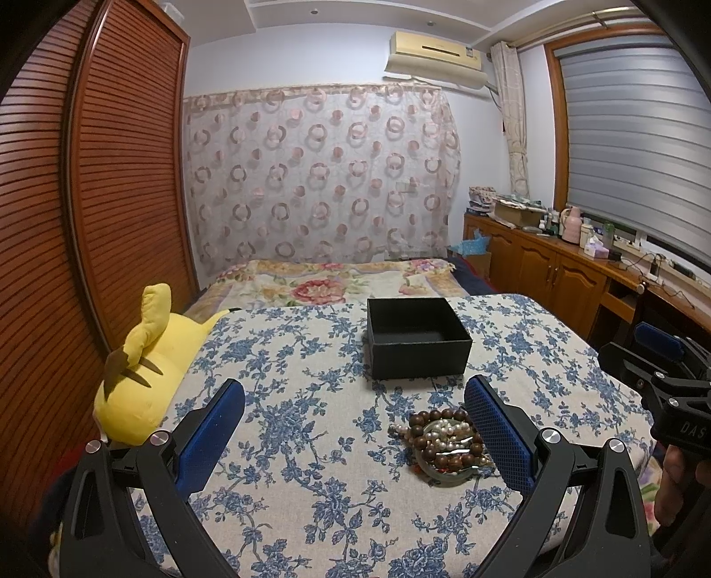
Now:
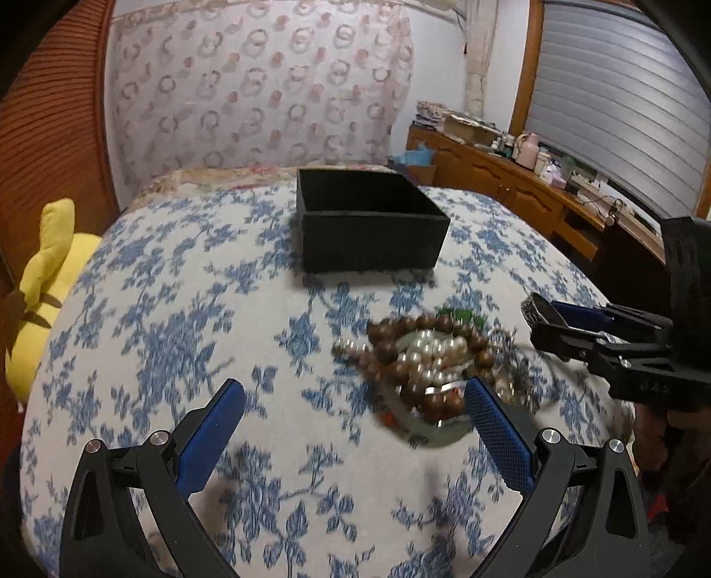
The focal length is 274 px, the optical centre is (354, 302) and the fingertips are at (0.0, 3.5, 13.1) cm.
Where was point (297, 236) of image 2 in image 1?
[368, 353]
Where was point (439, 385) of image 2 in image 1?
[449, 451]
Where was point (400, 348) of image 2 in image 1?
[427, 429]
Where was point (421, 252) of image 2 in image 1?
[453, 364]
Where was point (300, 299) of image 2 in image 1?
[370, 397]
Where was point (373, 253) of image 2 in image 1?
[420, 366]
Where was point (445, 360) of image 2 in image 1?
[456, 436]
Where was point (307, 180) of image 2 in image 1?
[376, 309]
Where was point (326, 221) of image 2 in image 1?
[387, 348]
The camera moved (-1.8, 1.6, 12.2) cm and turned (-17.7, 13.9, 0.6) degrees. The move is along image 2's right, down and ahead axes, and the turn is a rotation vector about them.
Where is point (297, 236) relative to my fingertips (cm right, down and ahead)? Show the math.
Same point in image 1: (368, 353)
Lens distortion: small
Without the rotation = (368, 353) rotated by (17.7, -13.9, -0.6) degrees = (301, 268)
Shift in y = 268 - 236 = 32 px
Pixels from centre = 268 - 302 = -34 px
Depth = (focal length × move down - pixels from centre × move ahead) / shift = (274 × 1.6 - (-34) × 12.2) / 32 = (438.4 - (-414.8)) / 32 = 853.2 / 32 = 26.7 cm
Right of the camera ≈ -5.8 cm
Down from the camera ≈ -6.7 cm
From the fingertips = (right, down, depth) - fingertips = (-5.8, -6.7, 26.7) - (0.0, 3.5, 13.1) = (-5.8, -10.2, 13.6) cm
Between the fingers? no
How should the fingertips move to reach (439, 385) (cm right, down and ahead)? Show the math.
Same point in image 1: (449, 451)
Lens distortion: too large to triangulate
Depth by eye ≈ 14.3 cm
Right of the camera ≈ 4.7 cm
Down from the camera ≈ 4.6 cm
From the fingertips = (right, down, depth) - fingertips = (4.7, 4.6, 14.3) - (0.0, 3.5, 13.1) = (4.7, 1.1, 1.2) cm
Between the fingers? maybe
